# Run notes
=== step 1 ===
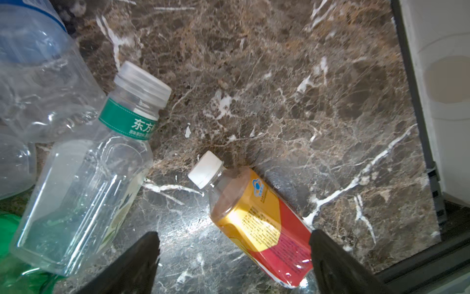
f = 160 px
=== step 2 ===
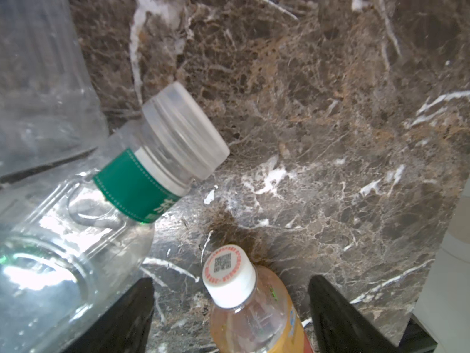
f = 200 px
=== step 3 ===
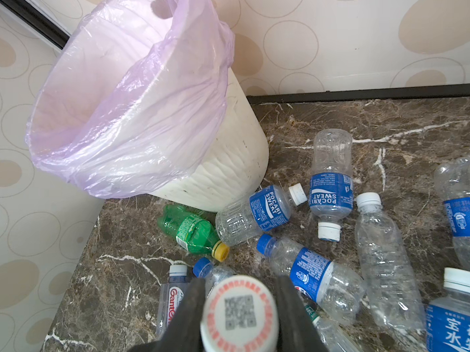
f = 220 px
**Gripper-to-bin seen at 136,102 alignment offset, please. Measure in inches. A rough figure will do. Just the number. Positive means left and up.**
(3, 2)

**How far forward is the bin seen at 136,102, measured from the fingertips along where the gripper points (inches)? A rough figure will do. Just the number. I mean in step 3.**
5

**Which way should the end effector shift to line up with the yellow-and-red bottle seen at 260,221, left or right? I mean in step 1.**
right

